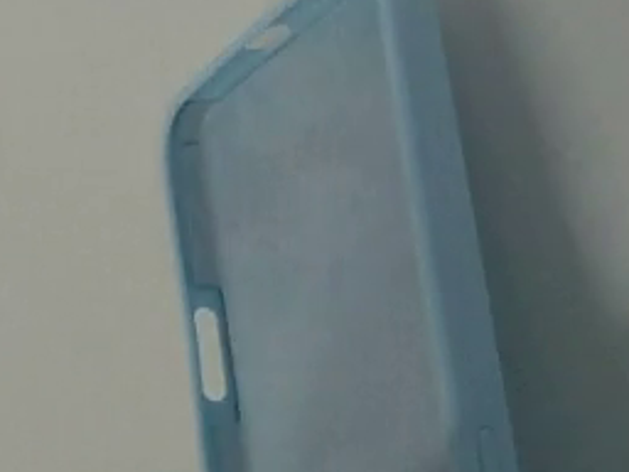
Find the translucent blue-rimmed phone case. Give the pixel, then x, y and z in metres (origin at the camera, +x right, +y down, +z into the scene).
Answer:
[352,404], at (0.006, 0.027, 0.154)

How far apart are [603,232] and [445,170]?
0.084 feet

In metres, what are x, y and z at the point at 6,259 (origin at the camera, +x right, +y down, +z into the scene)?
(-0.076, 0.006, 0.240)

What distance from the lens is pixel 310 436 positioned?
0.161 metres

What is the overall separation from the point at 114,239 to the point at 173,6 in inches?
2.08

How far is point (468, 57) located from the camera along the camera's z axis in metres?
0.156

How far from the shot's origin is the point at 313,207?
0.161 meters

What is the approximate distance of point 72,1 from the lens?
218mm

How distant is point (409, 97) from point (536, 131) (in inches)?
0.89

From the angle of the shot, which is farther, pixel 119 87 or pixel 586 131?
pixel 119 87

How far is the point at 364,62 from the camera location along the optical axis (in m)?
0.154

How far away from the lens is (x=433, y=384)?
142 mm

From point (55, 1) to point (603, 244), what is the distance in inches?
5.47

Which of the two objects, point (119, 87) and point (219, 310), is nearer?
point (219, 310)

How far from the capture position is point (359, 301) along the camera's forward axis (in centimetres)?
15.3

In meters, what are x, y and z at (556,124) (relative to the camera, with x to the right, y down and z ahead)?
(0.037, -0.017, 0.148)

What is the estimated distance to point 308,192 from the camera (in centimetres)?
16.2
